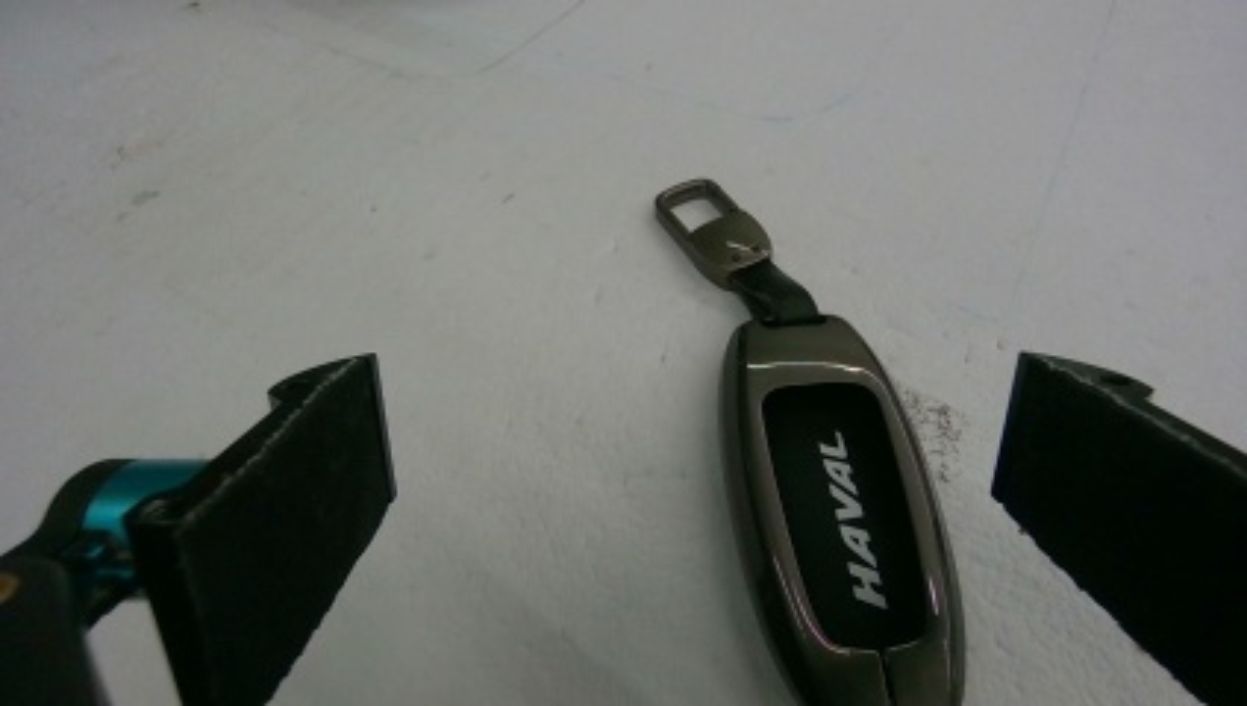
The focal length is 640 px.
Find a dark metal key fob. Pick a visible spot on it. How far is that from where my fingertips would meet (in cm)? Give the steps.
Where the fingertips would meet: pixel (673, 389), depth ≈ 11.2 cm
Dark metal key fob: pixel (845, 554), depth ≈ 12.3 cm
Ahead = object depth - fingertip depth = 12.3 - 11.2 = 1.1 cm
Right of the fingertips ≈ 3.4 cm
Down from the fingertips ≈ 3.3 cm
Distance = sqrt(ahead^2 + right^2 + down^2) = sqrt(1.1^2 + 3.4^2 + 3.3^2) = 4.9 cm
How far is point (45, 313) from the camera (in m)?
0.188
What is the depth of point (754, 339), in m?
0.148
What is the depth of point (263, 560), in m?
0.064
